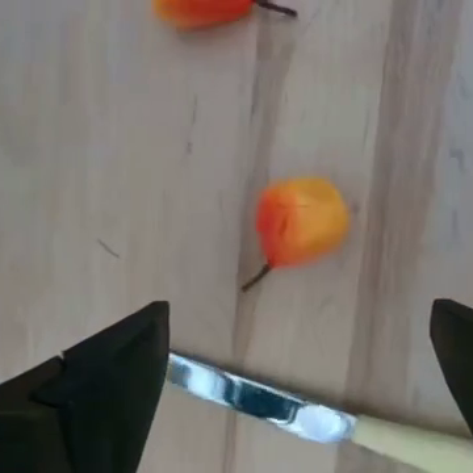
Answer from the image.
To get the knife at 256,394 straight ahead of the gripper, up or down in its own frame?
Down.
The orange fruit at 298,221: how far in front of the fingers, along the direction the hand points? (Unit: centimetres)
3.3 cm.
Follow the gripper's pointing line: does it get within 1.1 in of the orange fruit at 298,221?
Yes.
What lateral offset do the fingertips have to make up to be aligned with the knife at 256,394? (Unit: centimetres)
Left by 1.1 cm.
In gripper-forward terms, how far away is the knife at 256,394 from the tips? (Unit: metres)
0.036 m.
